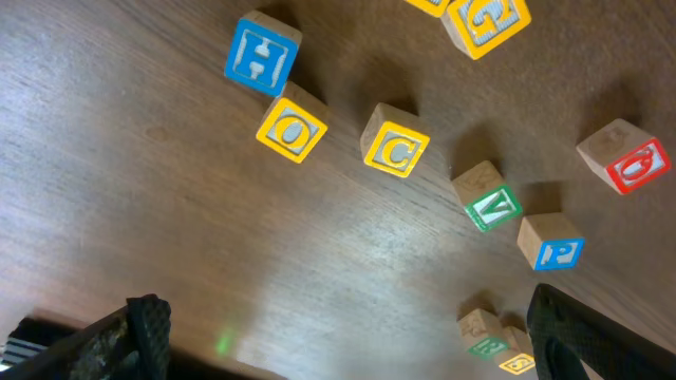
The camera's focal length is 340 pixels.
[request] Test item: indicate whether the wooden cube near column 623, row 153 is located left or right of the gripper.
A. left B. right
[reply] B. right
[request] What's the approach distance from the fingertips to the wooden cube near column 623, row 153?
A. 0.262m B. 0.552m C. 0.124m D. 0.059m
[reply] C. 0.124m
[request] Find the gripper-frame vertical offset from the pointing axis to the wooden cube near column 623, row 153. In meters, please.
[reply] up 0.002m
